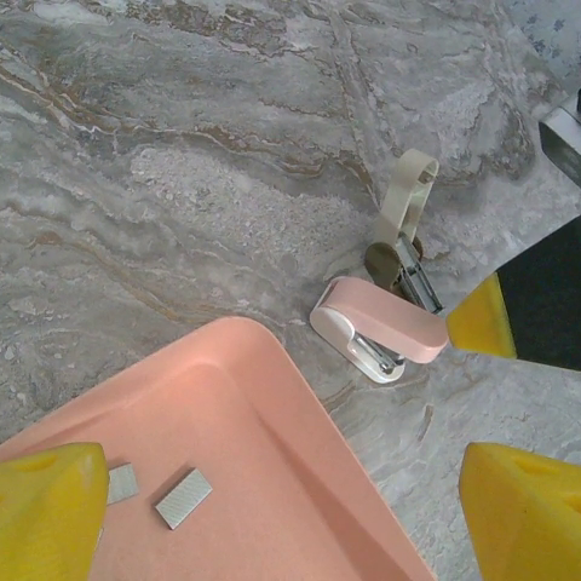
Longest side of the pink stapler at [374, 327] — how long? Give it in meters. 0.064m.
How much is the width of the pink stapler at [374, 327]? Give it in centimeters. 4.5cm.
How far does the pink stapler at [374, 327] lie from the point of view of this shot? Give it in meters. 0.242m.
